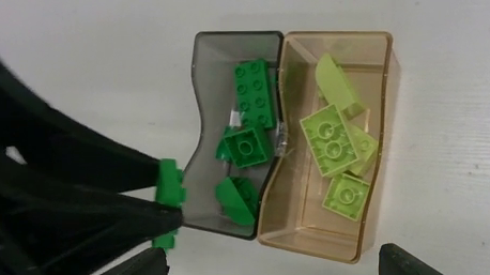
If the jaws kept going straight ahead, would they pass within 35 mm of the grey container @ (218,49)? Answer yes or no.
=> no
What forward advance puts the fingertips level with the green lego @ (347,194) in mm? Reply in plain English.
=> The approach-axis offset between the TCP and the green lego @ (347,194) is 140 mm.
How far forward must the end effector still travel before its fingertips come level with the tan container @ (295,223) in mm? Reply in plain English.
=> The fingertips would come level with the tan container @ (295,223) after a forward move of 146 mm.
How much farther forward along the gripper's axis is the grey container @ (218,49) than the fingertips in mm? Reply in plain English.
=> Along the gripper's pointing direction, the grey container @ (218,49) lies ahead of the fingertips by 252 mm.
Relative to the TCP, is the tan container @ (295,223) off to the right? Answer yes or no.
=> yes
